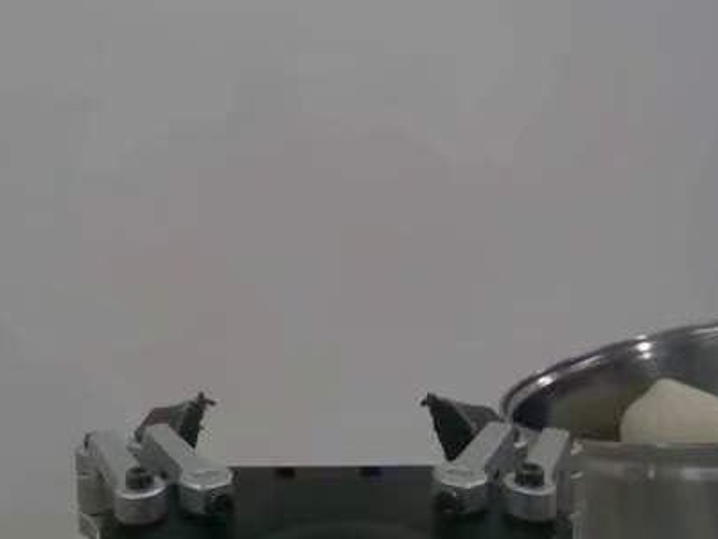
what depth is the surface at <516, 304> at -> 717 mm
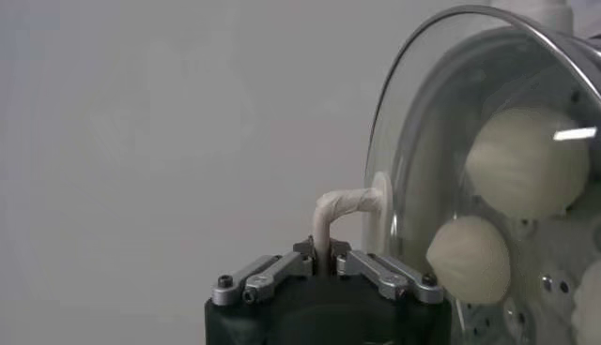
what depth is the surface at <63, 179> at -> 495 mm
